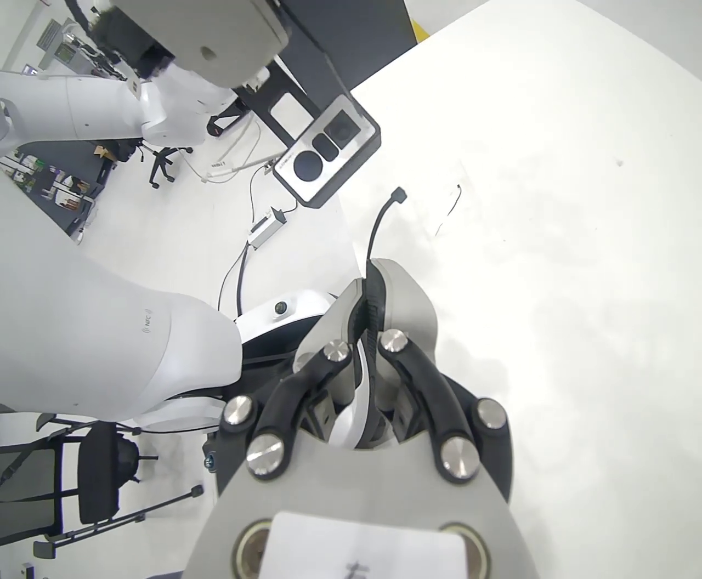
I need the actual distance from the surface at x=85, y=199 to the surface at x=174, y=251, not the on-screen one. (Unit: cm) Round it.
approximately 330 cm
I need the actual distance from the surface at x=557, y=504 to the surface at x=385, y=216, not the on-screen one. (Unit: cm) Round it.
approximately 45 cm
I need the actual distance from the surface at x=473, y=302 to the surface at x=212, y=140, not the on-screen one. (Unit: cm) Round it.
approximately 306 cm
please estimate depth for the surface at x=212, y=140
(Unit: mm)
approximately 2546 mm
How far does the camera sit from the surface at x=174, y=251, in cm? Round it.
approximately 220 cm
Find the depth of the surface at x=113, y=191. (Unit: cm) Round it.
approximately 365 cm
